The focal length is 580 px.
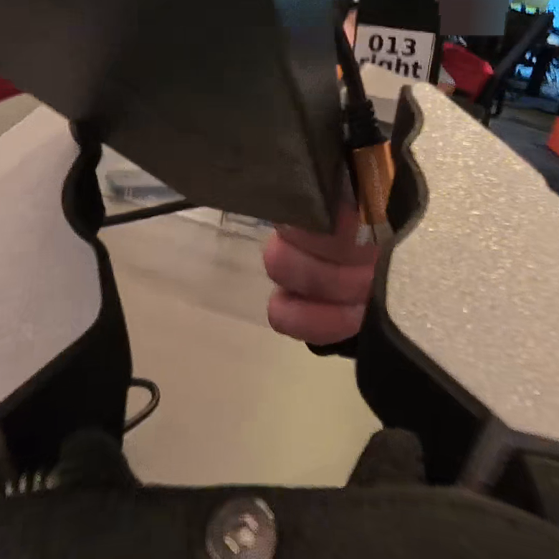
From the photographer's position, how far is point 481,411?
0.069 meters

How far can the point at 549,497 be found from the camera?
64 millimetres

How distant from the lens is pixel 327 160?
11.4cm

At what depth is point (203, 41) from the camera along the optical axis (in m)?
0.059

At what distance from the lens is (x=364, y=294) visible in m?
0.245

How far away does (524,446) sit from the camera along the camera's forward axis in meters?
0.067

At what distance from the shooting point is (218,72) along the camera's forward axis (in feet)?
0.216

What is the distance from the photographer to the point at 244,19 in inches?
2.15

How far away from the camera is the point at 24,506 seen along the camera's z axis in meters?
0.056
